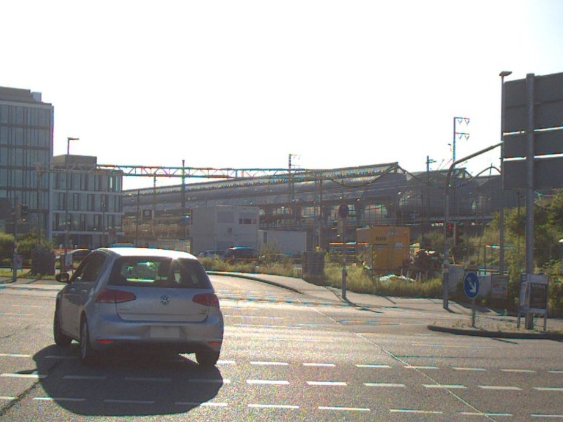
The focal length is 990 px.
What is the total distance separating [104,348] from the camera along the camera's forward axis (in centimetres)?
1151

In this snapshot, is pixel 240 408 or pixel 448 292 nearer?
pixel 240 408

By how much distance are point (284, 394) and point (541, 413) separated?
2617 millimetres

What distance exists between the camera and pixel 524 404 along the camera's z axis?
10241mm

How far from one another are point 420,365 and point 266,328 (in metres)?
6.51

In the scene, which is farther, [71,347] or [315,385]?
[71,347]

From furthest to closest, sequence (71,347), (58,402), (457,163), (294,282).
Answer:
(294,282) > (457,163) > (71,347) > (58,402)

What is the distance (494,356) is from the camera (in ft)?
51.0

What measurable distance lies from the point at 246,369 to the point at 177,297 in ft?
4.72

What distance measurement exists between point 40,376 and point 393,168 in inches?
1639

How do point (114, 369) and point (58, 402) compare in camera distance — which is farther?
point (114, 369)

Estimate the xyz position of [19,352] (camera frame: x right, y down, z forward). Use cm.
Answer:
(-359, 186, 1356)

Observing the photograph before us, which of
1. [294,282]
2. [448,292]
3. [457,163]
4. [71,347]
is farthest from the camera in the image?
[294,282]

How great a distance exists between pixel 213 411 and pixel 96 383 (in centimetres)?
213

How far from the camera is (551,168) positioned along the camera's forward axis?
23.2m

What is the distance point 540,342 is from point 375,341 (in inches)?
150

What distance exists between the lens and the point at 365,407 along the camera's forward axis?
9.63 m

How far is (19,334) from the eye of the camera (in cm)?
1616

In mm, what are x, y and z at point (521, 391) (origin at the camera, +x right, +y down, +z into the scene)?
(2744, 1965, 11194)

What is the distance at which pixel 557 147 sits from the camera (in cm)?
2314

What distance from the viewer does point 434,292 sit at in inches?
1648

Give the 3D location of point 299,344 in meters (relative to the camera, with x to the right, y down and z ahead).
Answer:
(0.30, 2.10, 16.17)

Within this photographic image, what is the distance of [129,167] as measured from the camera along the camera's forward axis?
50.8 m
